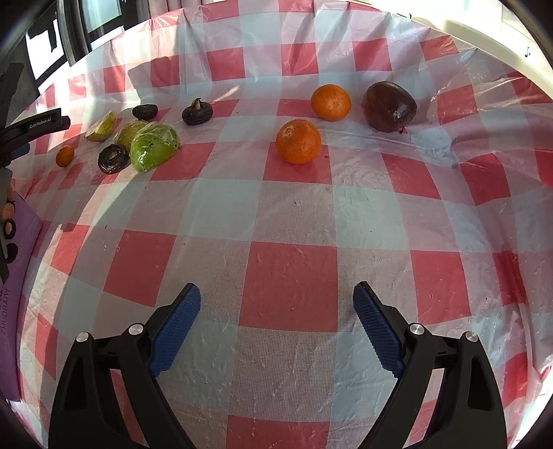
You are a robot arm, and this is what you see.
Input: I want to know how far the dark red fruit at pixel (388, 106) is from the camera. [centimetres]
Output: 17.2 centimetres.
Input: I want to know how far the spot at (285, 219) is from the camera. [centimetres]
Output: 14.9 centimetres.
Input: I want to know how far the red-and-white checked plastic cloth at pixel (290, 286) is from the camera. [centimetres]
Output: 12.4 centimetres.
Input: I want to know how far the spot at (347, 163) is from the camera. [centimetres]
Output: 18.1 centimetres.
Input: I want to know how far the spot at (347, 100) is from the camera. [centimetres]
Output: 19.5 centimetres.
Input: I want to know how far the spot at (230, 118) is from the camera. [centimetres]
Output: 22.9 centimetres.
